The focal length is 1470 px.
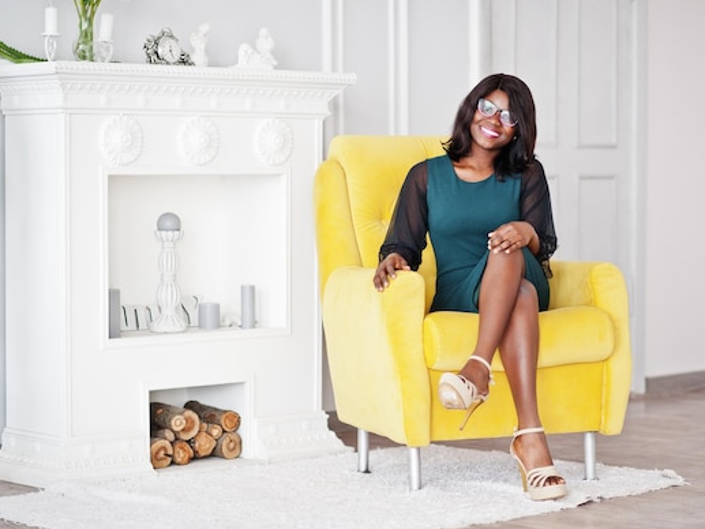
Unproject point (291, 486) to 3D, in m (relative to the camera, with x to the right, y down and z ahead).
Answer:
(-0.17, 0.62, 4.14)

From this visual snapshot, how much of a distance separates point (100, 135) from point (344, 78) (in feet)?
2.96

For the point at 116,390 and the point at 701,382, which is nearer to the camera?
the point at 116,390

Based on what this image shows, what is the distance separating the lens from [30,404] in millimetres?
4424

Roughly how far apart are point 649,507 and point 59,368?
175cm

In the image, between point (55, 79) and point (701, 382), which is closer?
point (55, 79)

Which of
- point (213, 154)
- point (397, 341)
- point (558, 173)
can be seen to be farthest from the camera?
point (558, 173)

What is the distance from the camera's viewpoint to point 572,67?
6075mm

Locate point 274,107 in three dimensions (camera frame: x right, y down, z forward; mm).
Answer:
(-251, -509, 4760)

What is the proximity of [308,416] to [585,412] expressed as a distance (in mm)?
1071

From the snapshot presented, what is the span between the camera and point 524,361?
391 cm

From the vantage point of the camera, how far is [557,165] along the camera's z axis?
6047 millimetres

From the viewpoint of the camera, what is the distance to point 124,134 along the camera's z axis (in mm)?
4413

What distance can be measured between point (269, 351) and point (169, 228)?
1.68 ft

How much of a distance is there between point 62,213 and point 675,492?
1.93 m

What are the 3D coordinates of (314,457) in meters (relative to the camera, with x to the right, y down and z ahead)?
(-0.12, 0.62, 4.73)

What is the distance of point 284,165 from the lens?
480cm

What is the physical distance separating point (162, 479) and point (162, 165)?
0.96 meters

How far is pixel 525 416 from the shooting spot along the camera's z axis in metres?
3.92

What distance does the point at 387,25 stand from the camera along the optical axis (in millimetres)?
5410

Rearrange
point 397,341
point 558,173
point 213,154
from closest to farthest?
point 397,341 < point 213,154 < point 558,173

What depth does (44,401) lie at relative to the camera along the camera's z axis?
4.38 metres

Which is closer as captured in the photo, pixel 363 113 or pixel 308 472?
pixel 308 472
